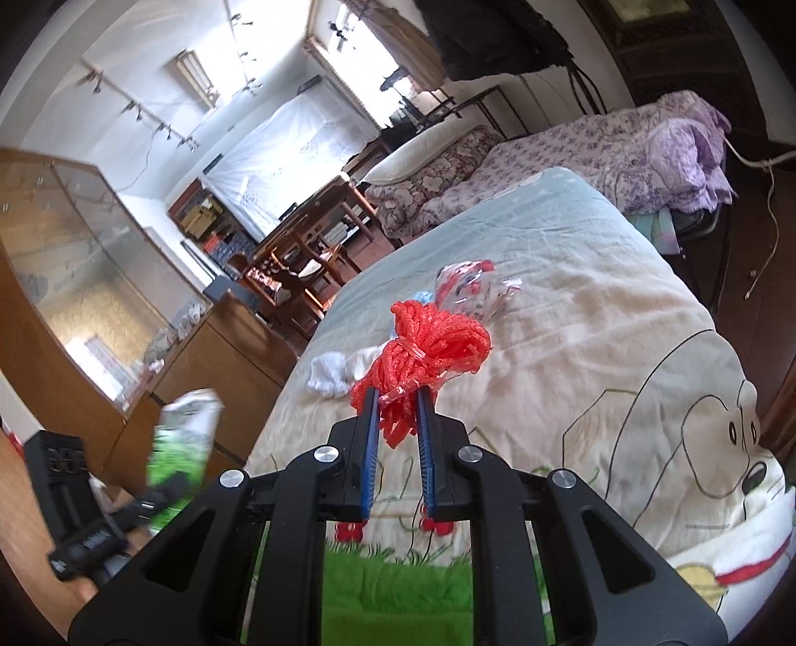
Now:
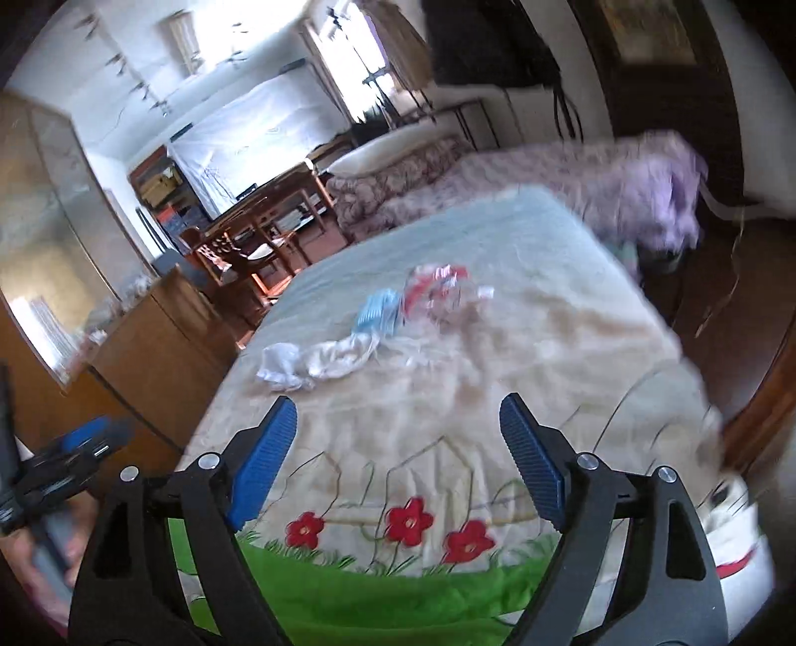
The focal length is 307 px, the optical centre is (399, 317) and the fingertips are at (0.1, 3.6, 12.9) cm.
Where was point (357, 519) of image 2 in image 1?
[396, 512]
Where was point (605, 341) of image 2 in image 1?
[632, 317]
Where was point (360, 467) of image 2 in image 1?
[401, 463]
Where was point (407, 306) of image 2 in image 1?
[437, 306]
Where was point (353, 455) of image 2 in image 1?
[395, 453]
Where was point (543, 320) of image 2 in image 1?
[569, 303]
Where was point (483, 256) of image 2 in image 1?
[512, 245]
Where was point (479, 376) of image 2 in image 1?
[509, 367]
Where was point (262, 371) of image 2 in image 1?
[313, 381]
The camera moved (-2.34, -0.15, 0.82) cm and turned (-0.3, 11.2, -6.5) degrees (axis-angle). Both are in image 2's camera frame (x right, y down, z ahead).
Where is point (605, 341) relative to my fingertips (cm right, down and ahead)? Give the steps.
Same point in image 1: (632, 317)
Lens distortion: too large to triangulate
Estimated depth ≈ 16.8 cm
Right of the camera ≈ 13.5 cm
Down from the camera ≈ 1.6 cm
From the fingertips = (right, down, depth) − fingertips = (13.5, 1.6, 16.8) − (0.1, 3.6, 12.9) = (13.4, -2.0, 3.9) cm
Between the fingers? no
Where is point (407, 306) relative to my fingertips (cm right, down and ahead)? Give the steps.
Same point in image 1: (437, 306)
Lens distortion: small
Without the rotation = (437, 306) rotated by (0.3, -11.2, 6.5) degrees = (378, 305)
Disparity in x = 378 − 407 = -29 px
Pixels from centre = 378 − 399 = -21 px
Depth = (focal length × move right − pixels from centre × move ahead) / disparity = (307 × (-2.34) − (-21) × 0.82) / (-29) = (-718.38 − (-17.22)) / (-29) = -701.16 / (-29) = 24.2 cm
Right of the camera = (x − centre x) × depth / focal length = (407 − 399) × 24.2 / 307 = 0.6 cm
Down from the camera = (y − centre y) × depth / focal length = (306 − 317) × 24.2 / 307 = -0.9 cm
From the fingertips = (right, down, depth) − fingertips = (0.6, -0.9, 24.2) − (0.1, 3.6, 12.9) = (0.5, -4.5, 11.3) cm
Between the fingers? no
